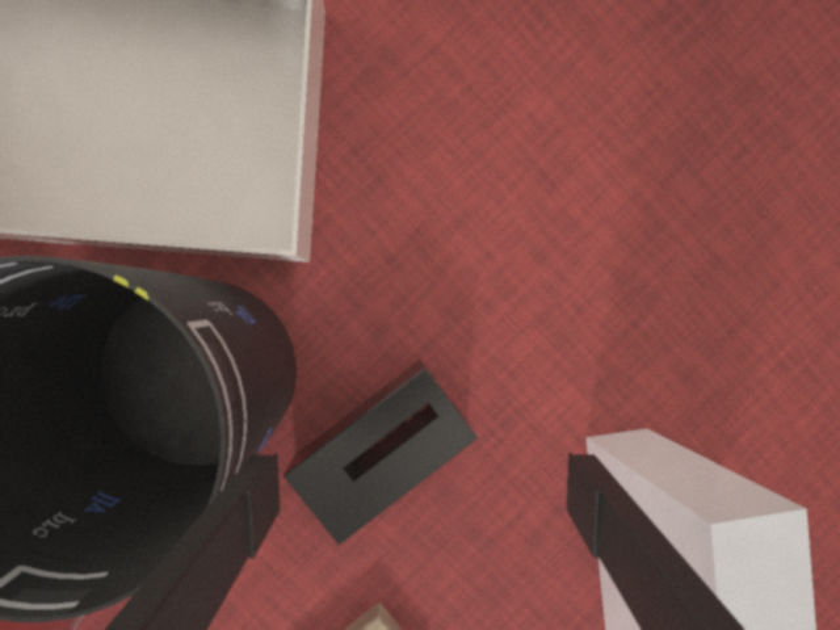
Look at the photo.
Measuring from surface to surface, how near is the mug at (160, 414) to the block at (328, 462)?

12 millimetres

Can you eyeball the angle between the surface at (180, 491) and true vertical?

1 degree

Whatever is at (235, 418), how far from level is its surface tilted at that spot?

90 degrees

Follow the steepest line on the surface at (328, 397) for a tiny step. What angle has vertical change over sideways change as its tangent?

0 degrees

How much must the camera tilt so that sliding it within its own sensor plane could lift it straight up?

85 degrees

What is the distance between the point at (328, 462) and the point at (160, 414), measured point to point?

72 millimetres

